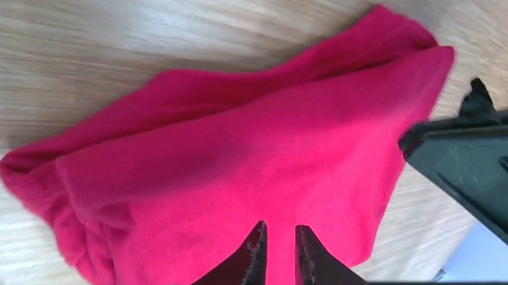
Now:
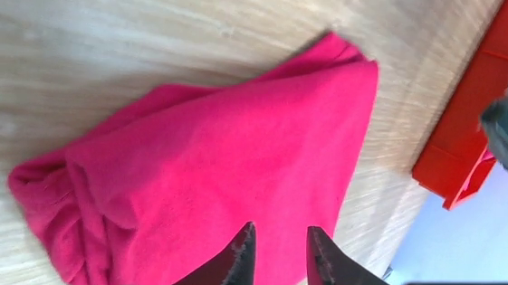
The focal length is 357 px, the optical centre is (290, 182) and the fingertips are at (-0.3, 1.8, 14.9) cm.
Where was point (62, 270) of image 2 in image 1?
[67, 254]
